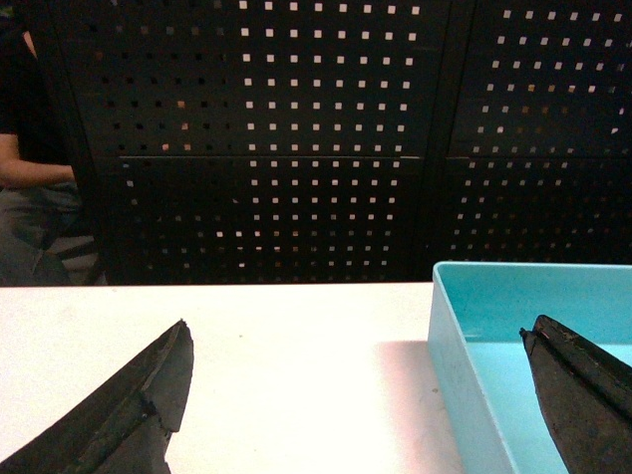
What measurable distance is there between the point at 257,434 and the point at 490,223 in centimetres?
65.6

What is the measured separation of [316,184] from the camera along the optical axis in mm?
749

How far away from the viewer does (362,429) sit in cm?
35.0

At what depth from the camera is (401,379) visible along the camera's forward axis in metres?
0.395

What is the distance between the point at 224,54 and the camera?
2.057 feet

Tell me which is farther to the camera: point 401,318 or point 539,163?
point 539,163

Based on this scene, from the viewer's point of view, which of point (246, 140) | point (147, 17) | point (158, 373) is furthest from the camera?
point (246, 140)

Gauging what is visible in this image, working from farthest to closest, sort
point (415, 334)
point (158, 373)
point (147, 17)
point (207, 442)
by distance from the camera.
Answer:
1. point (147, 17)
2. point (415, 334)
3. point (207, 442)
4. point (158, 373)

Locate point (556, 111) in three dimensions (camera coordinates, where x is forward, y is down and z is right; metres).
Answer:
(0.710, -0.226, 0.429)

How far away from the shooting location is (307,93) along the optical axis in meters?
0.665

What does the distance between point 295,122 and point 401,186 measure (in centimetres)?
23.1

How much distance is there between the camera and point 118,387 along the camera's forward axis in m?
0.075

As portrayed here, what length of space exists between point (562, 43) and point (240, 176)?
22.94 inches

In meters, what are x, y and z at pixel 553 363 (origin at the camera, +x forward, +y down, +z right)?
(0.089, 0.029, 0.054)

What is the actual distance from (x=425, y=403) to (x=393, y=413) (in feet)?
0.108

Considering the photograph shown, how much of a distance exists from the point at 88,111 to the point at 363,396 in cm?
61.0

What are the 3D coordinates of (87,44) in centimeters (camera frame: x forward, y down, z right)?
(61.0, -28.6, -33.8)

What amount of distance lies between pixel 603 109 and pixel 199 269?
816mm

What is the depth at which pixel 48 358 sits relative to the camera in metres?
0.412

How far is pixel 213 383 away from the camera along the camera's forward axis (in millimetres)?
389

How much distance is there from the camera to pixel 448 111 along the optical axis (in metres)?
0.695

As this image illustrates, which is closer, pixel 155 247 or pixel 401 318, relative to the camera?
pixel 401 318

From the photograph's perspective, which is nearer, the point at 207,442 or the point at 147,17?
the point at 207,442
